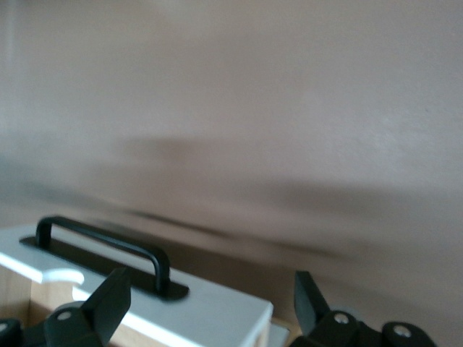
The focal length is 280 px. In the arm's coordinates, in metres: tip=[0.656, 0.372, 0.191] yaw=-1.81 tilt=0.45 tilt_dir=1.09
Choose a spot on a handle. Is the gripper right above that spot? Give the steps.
Handle: at (158, 256)
Going straight down, the gripper lands at: (290, 221)
Error right in the image ~ -0.078 m
Error up in the image ~ -0.010 m
Image right, in the arm's axes = (cos(yaw), sin(yaw)) = (cos(-1.81), sin(-1.81)) = (-0.237, -0.972)
Image up, in the arm's axes = (-sin(yaw), cos(yaw)) = (0.972, -0.237)
Move = error right * image right + error up * image up = -0.078 * (-0.237, -0.972) + (-0.010) * (0.972, -0.237) = (0.009, 0.078) m
Target = tip + move = (0.656, 0.372) + (0.009, 0.078) = (0.665, 0.450) m
Distance to move = sqrt(0.009**2 + 0.078**2) = 0.079 m
Lined up (within 0.02 m)? 0.079 >= 0.02, so no
